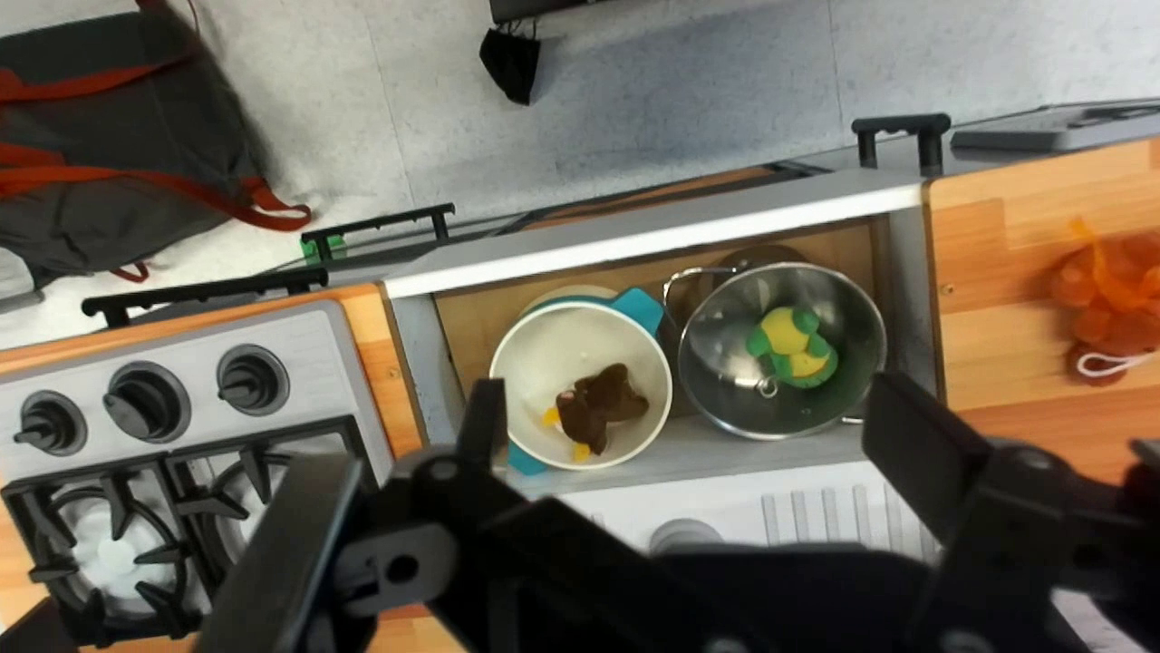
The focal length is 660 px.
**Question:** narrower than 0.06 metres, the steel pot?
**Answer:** no

